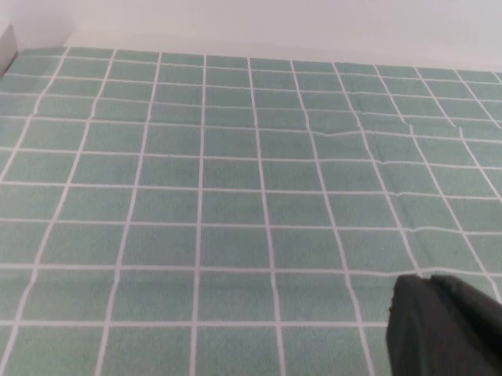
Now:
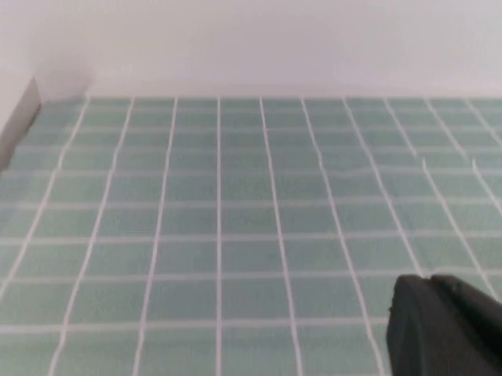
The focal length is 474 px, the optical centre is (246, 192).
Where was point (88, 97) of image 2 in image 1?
[67, 47]
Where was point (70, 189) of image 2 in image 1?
[47, 134]
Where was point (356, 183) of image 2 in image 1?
[342, 144]
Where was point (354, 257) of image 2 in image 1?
[336, 212]
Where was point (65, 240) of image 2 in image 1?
[39, 184]
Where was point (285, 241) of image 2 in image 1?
[268, 195]
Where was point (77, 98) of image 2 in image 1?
[56, 48]
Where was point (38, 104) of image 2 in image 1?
[15, 52]
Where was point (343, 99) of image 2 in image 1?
[332, 63]
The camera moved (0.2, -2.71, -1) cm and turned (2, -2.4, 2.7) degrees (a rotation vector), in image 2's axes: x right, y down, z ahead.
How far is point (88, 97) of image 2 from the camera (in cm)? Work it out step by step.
Same point in image 1: (67, 47)
Lens distortion: small
Without the rotation = (67, 47) rotated by (-2, 2.4, -2.7) degrees = (85, 75)
Shift in y = 75 - 97 = -22 px
Pixels from centre = 75 - 192 = -117 px
Depth = (focal length × move down - pixels from centre × move ahead) / shift = (474 × (-2.71) - (-117) × (-1)) / (-22) = (-1284.54 - 117) / (-22) = -1401.54 / (-22) = 63.7 cm
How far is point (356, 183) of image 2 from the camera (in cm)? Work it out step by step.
Same point in image 1: (342, 144)
Lens distortion: small
Without the rotation = (342, 144) rotated by (-2, 2.4, -2.7) degrees = (361, 155)
Shift in y = 155 - 183 = -28 px
Pixels from centre = 155 - 192 = -37 px
Depth = (focal length × move down - pixels from centre × move ahead) / shift = (474 × (-2.71) - (-37) × (-1)) / (-28) = (-1284.54 - 37) / (-28) = -1321.54 / (-28) = 47.2 cm
